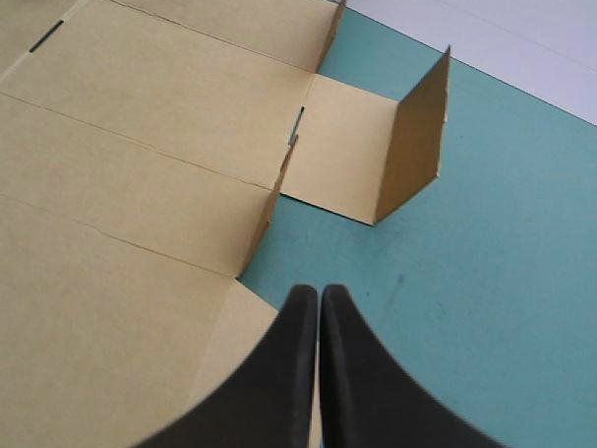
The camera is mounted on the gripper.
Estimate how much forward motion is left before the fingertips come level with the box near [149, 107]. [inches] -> Roughly 15 in
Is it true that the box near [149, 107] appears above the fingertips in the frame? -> Yes
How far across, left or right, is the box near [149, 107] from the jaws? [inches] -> Left by 7 in
